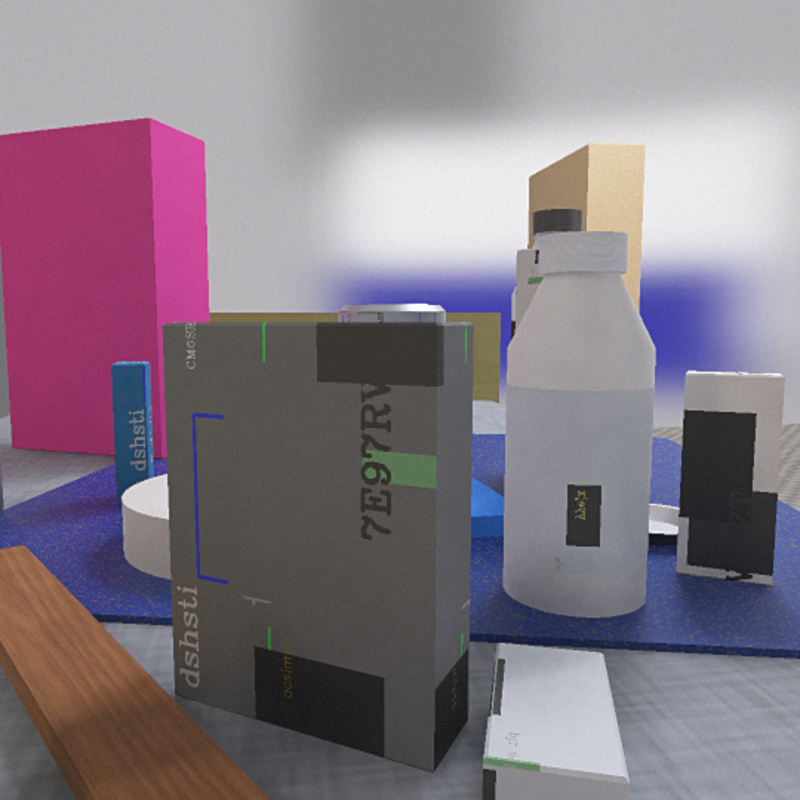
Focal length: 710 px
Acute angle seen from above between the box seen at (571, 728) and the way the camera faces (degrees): 11 deg
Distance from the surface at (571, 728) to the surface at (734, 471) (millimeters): 159 mm
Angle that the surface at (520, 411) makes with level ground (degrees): 90 deg
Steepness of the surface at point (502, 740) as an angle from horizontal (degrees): 0 deg
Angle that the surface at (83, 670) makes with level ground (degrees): 0 deg
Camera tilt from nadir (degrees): 84 deg
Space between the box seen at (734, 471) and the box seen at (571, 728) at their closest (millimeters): 116 mm
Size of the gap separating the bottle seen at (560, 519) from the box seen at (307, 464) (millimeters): 72 mm
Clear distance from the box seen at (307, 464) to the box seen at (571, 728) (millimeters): 6 mm
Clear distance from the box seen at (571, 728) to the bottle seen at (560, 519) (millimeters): 58 mm
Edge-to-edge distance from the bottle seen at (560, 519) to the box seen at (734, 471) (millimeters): 23 mm
